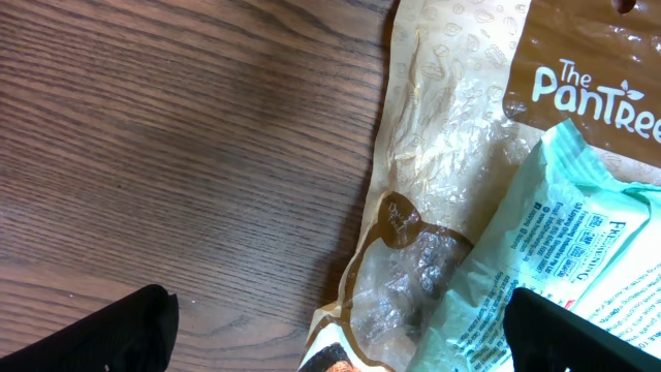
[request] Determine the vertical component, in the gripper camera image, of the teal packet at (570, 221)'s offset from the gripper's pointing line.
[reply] Offset is 0.9 inches up.
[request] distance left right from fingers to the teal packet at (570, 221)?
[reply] Best guess: 2.6 inches to the right.
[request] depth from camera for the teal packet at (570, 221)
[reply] 3.6 inches from the camera.
